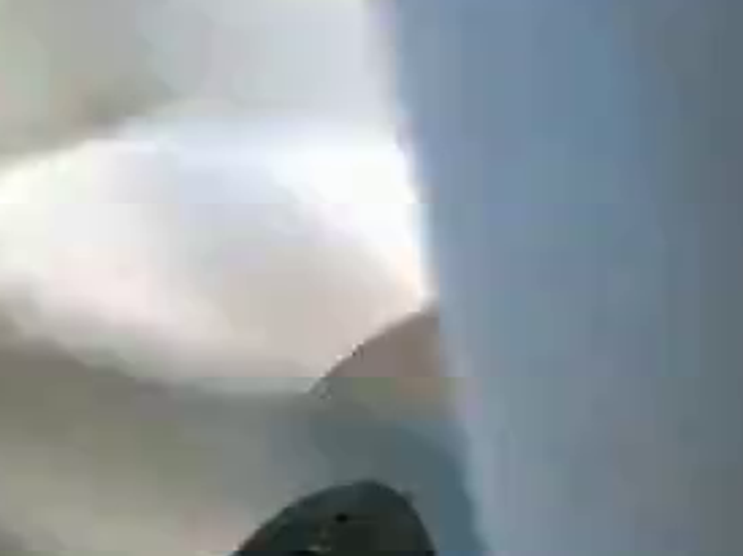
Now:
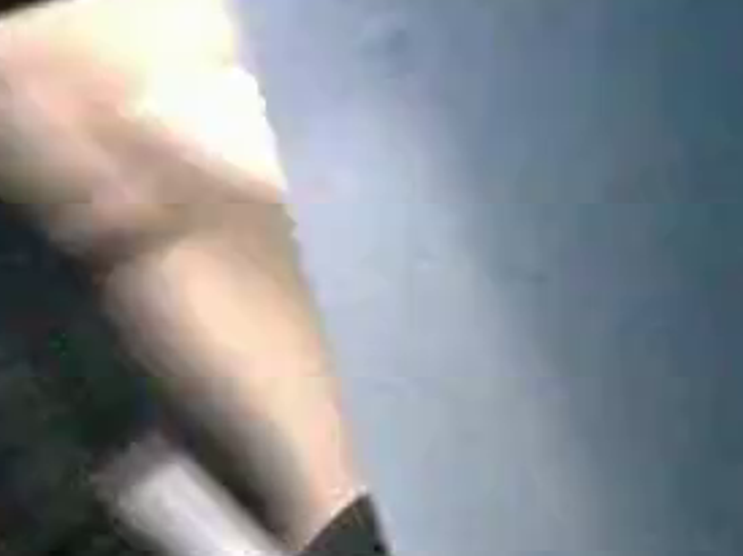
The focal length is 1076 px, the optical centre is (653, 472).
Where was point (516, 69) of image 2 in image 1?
out of view
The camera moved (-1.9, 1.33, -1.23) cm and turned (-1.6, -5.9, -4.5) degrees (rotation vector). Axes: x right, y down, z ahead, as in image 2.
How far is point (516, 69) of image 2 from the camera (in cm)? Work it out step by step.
Match in image 1: out of view, so can't triangulate
Depth by eye ≈ 4.0 cm
